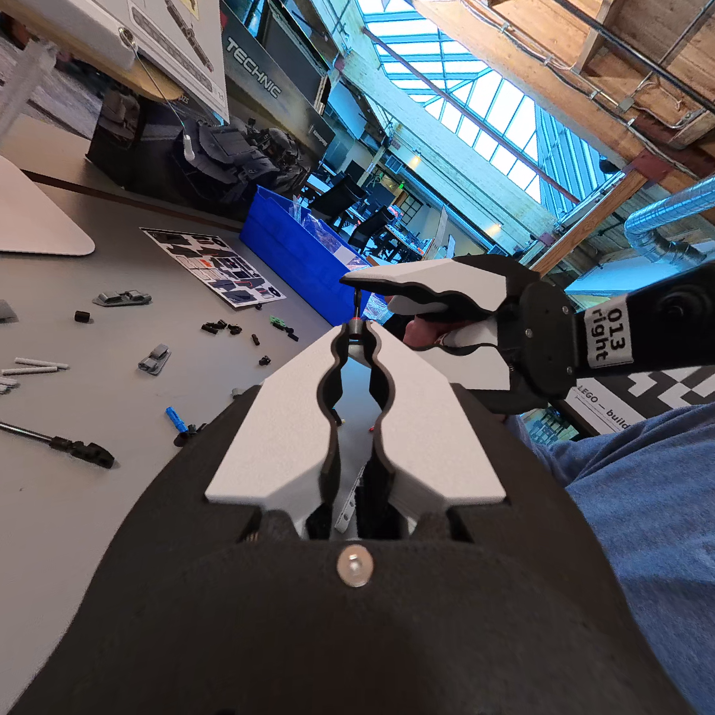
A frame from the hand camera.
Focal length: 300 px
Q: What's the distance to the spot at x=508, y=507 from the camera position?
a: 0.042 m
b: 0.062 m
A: b
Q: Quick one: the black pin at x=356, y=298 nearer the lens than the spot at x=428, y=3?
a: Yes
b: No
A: a
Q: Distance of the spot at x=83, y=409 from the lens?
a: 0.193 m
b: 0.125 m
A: a
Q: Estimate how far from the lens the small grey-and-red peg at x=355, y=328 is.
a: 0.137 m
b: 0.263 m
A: a
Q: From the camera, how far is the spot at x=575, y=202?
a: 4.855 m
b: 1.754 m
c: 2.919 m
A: a
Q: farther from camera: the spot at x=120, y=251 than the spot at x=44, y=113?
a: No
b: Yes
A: a
